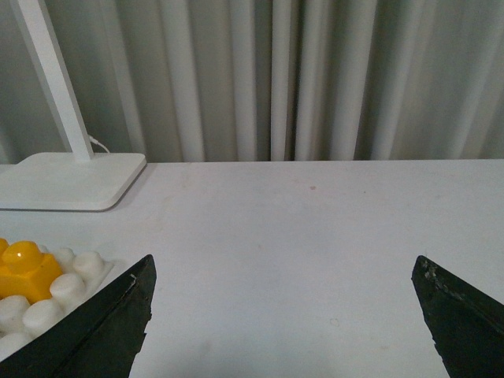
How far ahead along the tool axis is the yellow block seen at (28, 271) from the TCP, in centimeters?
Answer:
Still 12.8 cm.
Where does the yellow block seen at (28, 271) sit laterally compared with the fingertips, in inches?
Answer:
8.2 in to the left to line up with the yellow block seen at (28, 271).
